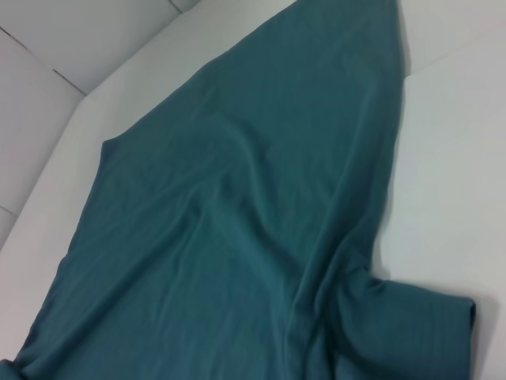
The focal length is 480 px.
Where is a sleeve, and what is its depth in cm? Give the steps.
Pixel: (398, 330)
Edge pixels: (330, 323), (471, 326)
Size in pixels = √((471 - 330)² + (326 - 323)²) = 141 px
Real size ≈ 8.1 cm
Distance from the camera = focal length · real size / size in pixels = 480 · 8.1 / 141 = 27.6 cm
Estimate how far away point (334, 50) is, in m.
0.483
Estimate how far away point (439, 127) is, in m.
0.324
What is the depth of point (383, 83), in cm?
39.2
